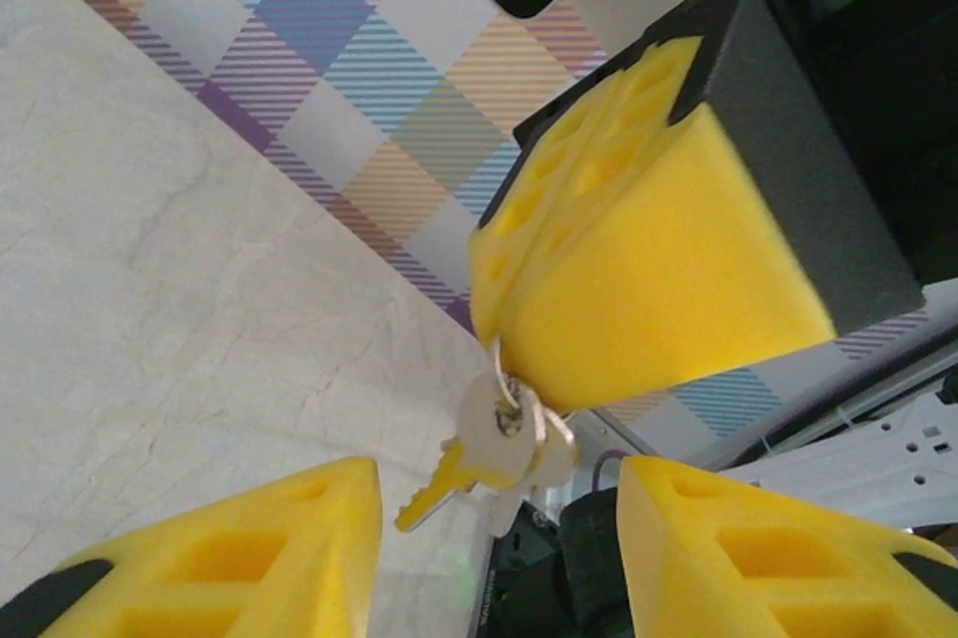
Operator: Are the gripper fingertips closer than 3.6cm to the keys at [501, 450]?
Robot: yes
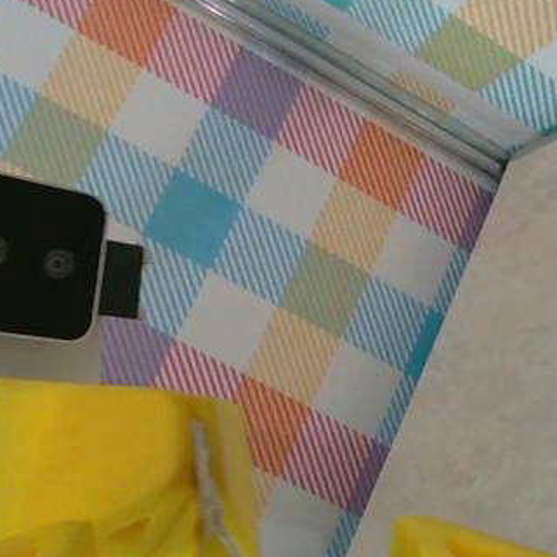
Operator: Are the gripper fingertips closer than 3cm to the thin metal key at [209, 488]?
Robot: yes
